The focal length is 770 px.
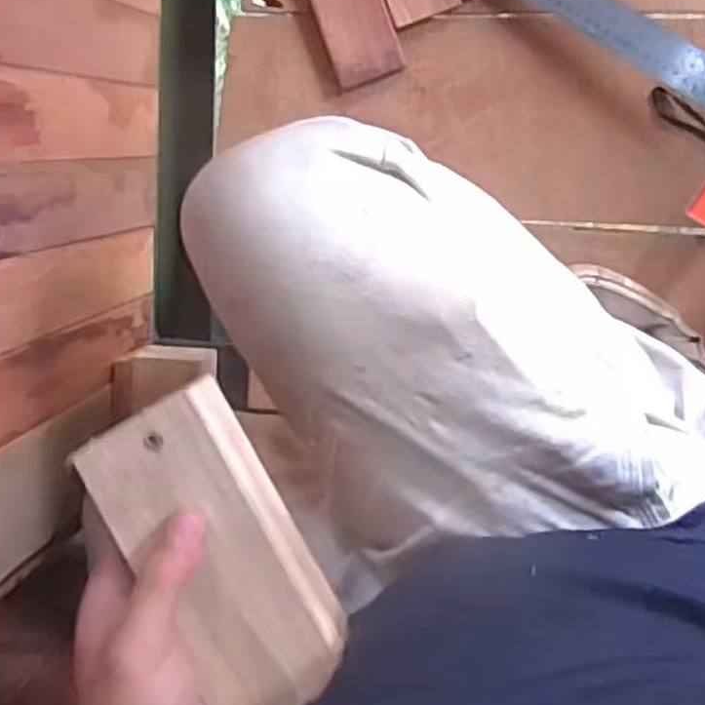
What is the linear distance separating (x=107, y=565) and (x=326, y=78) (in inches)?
18.11

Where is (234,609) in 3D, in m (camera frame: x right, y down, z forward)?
(-0.051, 0.110, 0.397)

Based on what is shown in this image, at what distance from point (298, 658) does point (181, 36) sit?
27.40 inches

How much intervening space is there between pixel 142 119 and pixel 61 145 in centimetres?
12.3

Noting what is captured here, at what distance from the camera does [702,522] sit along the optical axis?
0.41 m

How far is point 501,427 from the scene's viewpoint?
15.58 inches

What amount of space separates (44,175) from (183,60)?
13.39 inches

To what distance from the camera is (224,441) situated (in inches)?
15.35

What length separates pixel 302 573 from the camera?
403 millimetres

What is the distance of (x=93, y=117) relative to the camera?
0.63 meters

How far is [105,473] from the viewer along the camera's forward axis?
39.2 centimetres

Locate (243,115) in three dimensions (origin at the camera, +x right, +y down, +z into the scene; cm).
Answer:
(-10.5, -23.2, 72.8)

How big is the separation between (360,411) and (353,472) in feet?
0.14

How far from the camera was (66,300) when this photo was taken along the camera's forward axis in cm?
64.5

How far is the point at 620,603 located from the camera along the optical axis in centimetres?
33.3

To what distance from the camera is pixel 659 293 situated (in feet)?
2.24

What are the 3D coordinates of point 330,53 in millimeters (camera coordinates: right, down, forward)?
(-21, -279, 678)
